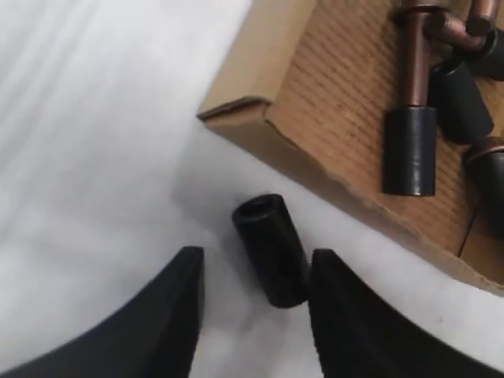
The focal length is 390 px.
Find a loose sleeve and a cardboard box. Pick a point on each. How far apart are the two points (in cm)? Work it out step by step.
Loose sleeve: at (272, 248), depth: about 11.7 cm
Cardboard box: at (260, 110), depth: about 9.1 cm
Gap across the image: about 3.8 cm
Depth gap = 11.7 - 9.1 = 2.6 cm
Distance = sqrt(gap across the image^2 + depth gap^2) = sqrt(3.8^2 + 2.6^2) = 4.6 cm
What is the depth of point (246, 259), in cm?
13.3
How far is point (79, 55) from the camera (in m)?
0.109
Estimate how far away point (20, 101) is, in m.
0.103
